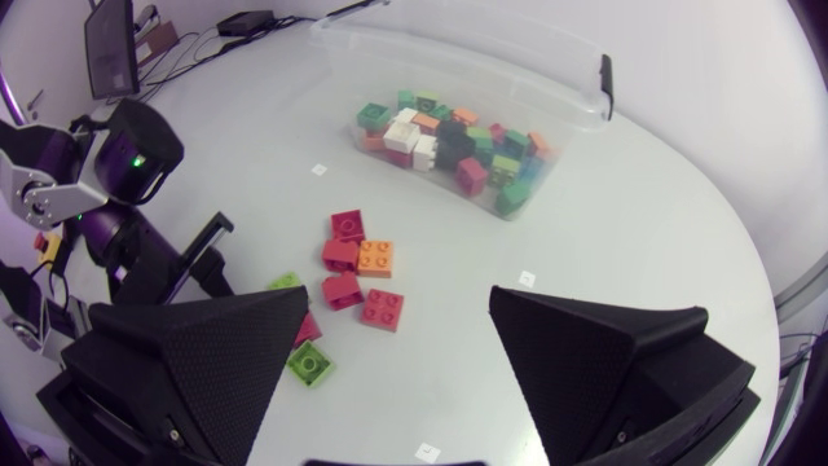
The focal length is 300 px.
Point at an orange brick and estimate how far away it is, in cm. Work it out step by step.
Location: (375, 264)
Endpoints: (375, 241), (375, 276)
Size in pixels = 276 − 241 = 35 px
Real size ≈ 3.4 cm
Depth = focal length × real size ÷ size in pixels = 300 × 3.4 ÷ 35 = 29.1 cm
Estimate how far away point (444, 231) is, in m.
0.315
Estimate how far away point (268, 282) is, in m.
0.282
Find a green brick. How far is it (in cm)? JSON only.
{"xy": [308, 363], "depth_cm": 22.5}
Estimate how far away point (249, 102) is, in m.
0.477
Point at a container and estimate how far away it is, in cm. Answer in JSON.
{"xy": [441, 62], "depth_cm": 19.3}
